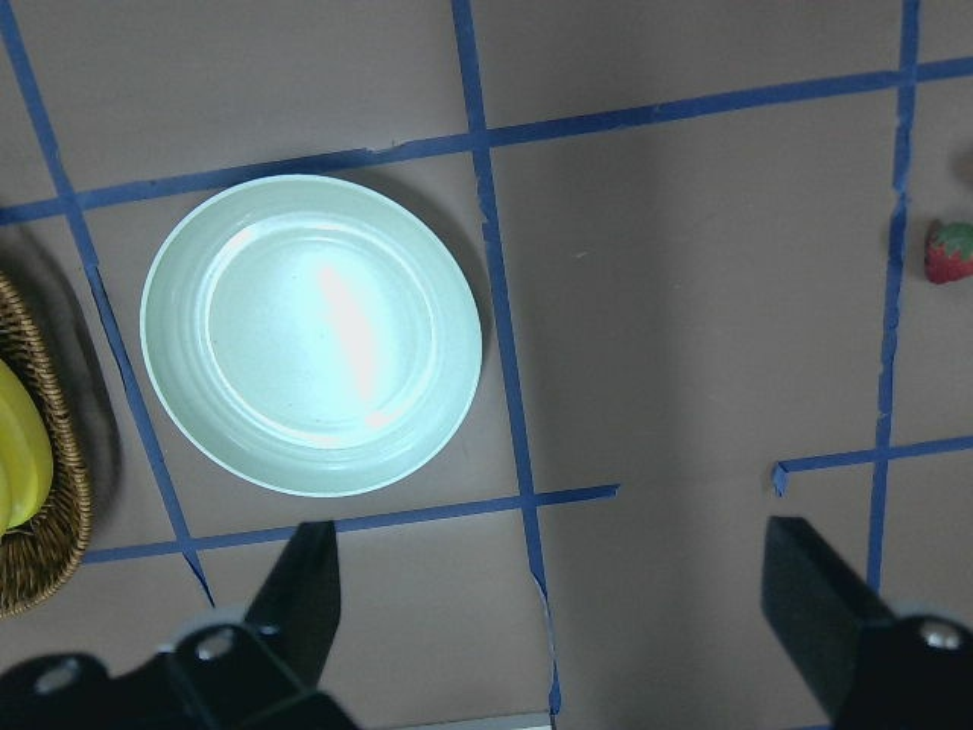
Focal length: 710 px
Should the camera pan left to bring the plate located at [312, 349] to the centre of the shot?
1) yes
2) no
1
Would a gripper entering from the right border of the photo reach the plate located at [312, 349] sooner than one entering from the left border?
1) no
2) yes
1
